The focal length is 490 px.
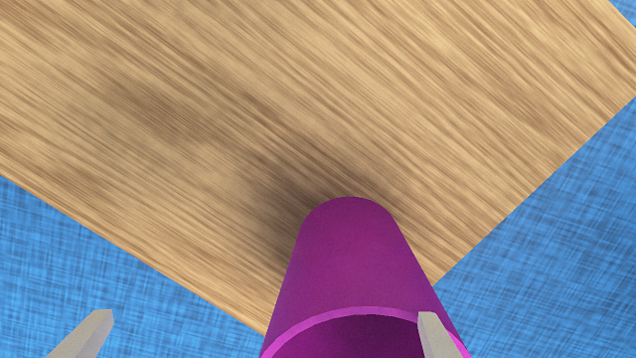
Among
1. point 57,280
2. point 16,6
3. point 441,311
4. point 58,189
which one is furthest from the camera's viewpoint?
point 57,280

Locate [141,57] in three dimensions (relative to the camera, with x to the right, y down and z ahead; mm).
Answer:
(-78, -54, 217)

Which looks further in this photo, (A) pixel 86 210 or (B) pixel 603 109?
(A) pixel 86 210

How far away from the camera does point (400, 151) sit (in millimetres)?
233

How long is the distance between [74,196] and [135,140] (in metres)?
0.046

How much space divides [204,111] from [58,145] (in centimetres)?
7.3

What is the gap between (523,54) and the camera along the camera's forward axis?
215 mm

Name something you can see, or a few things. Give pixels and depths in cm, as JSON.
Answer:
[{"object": "cup", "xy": [352, 279], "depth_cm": 16.2}]

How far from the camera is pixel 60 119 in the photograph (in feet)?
0.749

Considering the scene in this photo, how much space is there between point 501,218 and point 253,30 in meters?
0.150

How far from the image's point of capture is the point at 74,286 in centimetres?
26.9

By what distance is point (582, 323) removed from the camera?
276 mm

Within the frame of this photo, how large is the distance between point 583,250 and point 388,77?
0.141 meters

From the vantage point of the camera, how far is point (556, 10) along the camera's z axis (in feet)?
0.682

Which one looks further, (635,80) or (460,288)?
(460,288)

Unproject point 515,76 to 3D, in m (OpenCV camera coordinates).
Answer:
(0.088, -0.046, 0.219)

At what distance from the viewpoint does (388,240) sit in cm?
19.9

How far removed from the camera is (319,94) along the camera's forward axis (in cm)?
22.3
